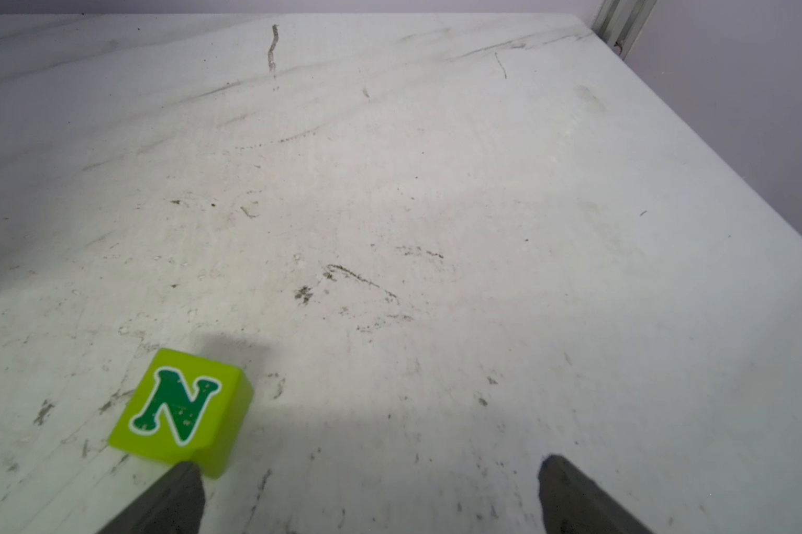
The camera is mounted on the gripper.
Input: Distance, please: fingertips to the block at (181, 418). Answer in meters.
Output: 0.057 m.
